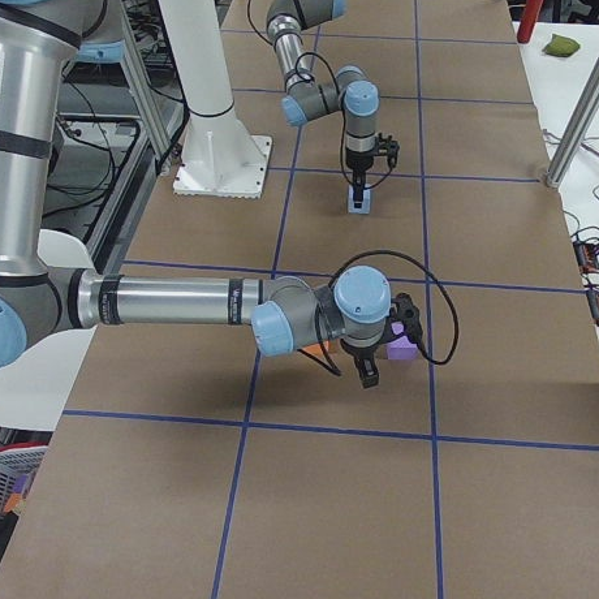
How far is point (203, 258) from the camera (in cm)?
127.5
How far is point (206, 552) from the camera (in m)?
0.883
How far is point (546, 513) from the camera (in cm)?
91.9
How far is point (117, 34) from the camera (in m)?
0.677
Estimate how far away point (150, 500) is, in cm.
93.4
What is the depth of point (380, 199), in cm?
139.8
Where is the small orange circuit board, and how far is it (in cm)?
(587, 254), 137.7 cm
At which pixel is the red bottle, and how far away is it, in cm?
(533, 8), 198.3 cm
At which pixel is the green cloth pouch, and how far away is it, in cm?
(559, 46), 204.1 cm
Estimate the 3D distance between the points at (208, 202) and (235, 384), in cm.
58.6
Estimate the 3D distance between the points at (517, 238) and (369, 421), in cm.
66.6
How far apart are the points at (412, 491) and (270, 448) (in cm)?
29.7
